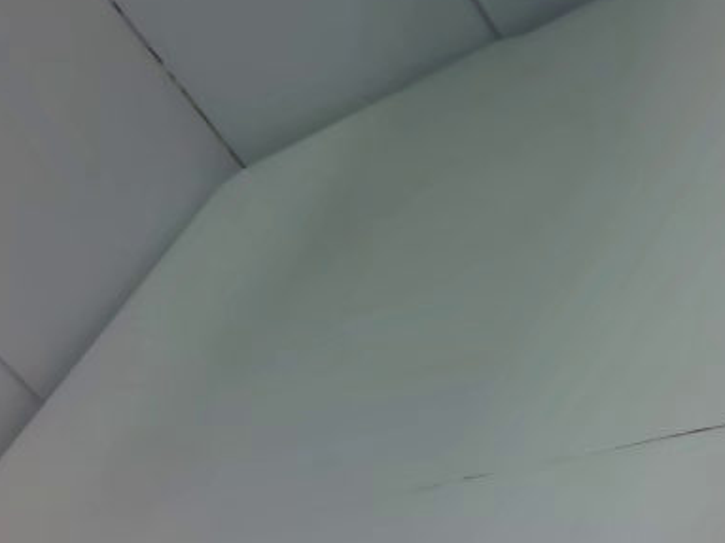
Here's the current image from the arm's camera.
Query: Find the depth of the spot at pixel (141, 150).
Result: 122.8 cm
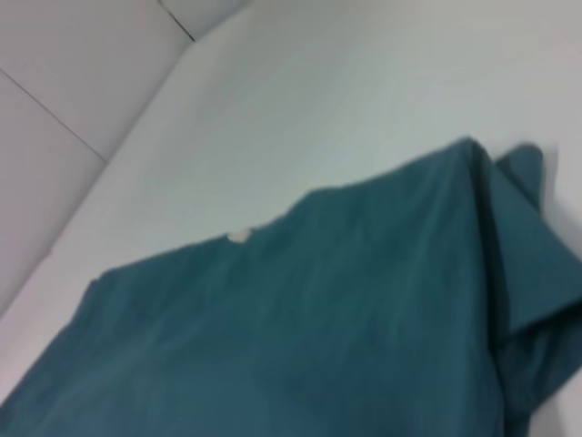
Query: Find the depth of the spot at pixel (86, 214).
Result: 93.5 cm
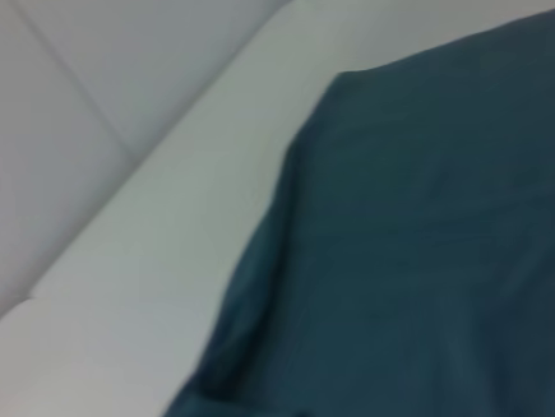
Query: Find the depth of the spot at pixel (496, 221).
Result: 46.6 cm
